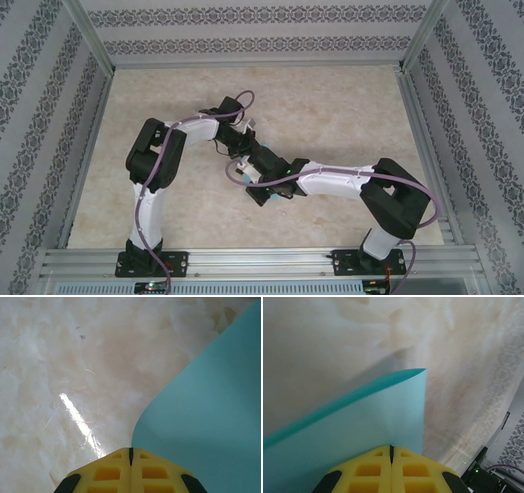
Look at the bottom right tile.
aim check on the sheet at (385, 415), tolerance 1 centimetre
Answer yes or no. no
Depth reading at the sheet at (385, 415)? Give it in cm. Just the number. 8.3
